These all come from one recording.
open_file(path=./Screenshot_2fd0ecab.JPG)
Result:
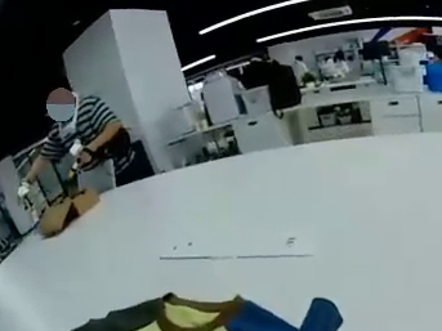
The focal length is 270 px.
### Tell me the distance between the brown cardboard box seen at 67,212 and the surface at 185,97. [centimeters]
251

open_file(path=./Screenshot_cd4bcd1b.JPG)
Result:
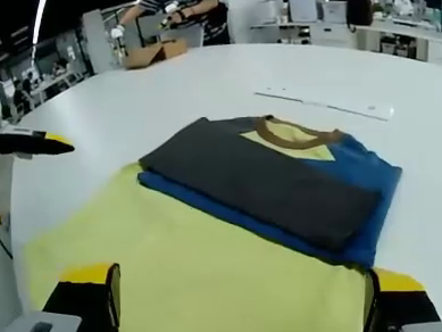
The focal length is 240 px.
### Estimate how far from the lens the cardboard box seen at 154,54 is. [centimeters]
114

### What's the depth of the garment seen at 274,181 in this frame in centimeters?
26

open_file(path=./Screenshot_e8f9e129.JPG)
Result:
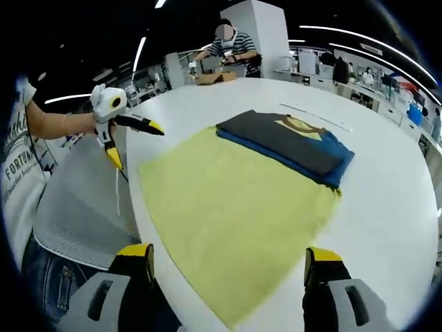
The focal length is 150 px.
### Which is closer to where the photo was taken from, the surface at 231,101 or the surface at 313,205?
surface at 313,205

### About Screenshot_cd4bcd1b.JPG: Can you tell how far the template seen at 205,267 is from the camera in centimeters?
20

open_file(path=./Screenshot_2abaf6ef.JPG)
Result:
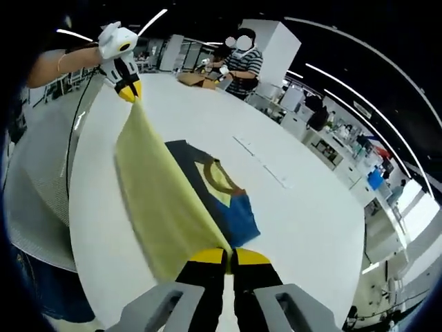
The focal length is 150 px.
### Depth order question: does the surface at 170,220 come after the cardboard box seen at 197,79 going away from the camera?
No

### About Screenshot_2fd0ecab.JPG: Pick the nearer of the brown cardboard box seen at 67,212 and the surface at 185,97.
brown cardboard box seen at 67,212

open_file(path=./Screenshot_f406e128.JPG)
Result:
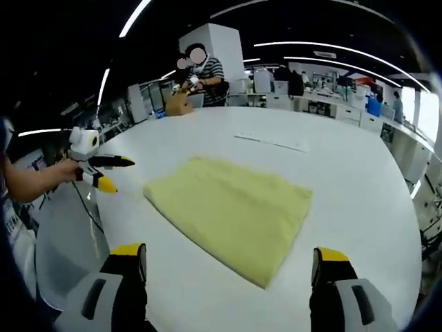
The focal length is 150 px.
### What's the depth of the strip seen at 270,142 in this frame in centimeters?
50

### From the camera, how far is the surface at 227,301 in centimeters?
14

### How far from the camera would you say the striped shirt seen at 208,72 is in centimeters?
122

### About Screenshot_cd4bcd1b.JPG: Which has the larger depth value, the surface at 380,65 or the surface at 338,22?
surface at 338,22

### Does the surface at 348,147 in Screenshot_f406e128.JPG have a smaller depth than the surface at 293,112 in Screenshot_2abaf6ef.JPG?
Yes

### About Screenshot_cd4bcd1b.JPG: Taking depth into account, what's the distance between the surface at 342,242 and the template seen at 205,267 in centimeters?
12

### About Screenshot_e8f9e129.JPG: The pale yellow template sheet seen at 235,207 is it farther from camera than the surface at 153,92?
No

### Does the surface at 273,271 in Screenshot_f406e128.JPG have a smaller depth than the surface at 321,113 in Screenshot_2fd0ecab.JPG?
Yes

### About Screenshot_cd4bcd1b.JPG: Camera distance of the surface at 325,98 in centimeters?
44

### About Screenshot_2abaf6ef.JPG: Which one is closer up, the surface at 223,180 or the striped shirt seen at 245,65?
surface at 223,180

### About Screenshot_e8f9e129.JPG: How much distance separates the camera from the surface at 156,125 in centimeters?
30

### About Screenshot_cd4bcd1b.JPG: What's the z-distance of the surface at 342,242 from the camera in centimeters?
18

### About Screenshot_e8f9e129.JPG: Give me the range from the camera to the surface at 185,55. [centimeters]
394

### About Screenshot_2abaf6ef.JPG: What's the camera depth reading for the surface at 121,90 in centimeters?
19

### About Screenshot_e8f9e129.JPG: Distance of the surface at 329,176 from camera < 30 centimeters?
Yes

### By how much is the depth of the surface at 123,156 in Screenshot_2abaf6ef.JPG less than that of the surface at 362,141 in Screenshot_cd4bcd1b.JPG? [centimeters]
6

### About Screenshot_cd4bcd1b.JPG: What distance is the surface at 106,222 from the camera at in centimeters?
27

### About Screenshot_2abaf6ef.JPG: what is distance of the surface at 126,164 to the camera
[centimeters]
23

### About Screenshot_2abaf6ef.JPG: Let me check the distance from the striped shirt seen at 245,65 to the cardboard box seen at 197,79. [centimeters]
54

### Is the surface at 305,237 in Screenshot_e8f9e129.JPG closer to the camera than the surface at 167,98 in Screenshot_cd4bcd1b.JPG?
Yes

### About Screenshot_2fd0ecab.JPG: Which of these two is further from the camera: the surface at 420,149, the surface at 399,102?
surface at 399,102

